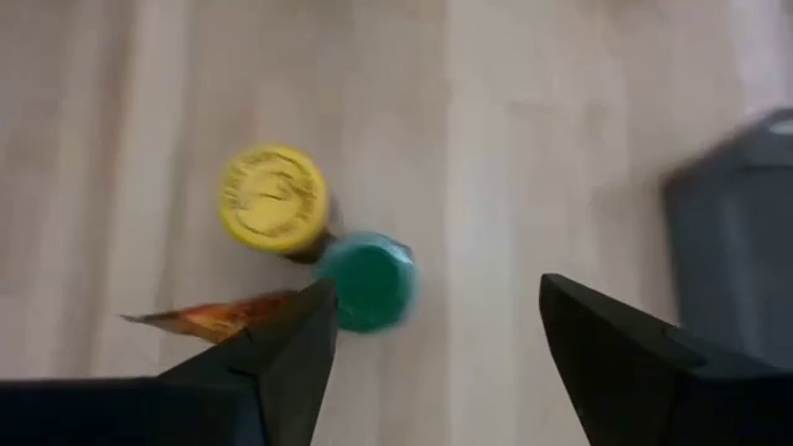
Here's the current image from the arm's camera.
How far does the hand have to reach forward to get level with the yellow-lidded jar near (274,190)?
0.075 m or so.

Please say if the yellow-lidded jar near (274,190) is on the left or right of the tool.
I'm going with left.

